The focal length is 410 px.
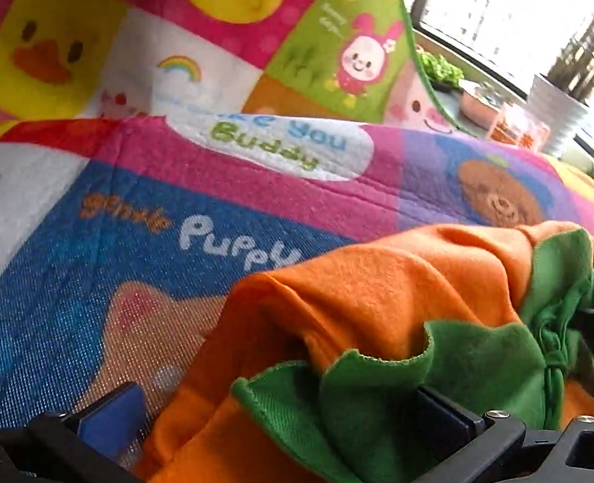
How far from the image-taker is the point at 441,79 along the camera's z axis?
79.81 inches

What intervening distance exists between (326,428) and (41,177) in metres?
0.207

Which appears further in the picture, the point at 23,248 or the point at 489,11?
the point at 489,11

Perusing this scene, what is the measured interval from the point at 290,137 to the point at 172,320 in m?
0.158

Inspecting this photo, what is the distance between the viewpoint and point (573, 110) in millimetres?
1343

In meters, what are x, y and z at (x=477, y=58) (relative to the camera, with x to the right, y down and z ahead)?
(1.072, -1.114, 2.114)

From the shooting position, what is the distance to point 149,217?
0.672 feet

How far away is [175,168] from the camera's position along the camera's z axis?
232 mm

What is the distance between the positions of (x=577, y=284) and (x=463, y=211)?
0.317 ft

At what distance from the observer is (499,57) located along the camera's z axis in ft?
6.899

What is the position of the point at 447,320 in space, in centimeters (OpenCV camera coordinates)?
(5.8, 2.9, 14.8)

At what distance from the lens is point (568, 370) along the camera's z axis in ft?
0.546

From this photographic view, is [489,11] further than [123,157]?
Yes

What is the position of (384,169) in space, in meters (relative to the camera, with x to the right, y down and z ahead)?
(0.060, -0.051, 0.277)

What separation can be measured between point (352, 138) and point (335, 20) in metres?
0.275

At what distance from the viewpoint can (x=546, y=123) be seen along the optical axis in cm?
143.6

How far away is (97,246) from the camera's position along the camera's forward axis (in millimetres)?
185

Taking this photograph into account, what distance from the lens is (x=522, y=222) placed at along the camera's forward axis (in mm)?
283

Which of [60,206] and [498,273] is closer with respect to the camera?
[498,273]

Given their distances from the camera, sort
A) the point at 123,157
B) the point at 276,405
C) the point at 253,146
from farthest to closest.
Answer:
the point at 253,146 → the point at 123,157 → the point at 276,405

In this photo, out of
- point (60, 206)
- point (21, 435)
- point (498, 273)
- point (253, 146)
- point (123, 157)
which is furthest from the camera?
point (253, 146)

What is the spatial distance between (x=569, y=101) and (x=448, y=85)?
0.817m

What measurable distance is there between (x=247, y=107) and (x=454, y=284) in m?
0.400
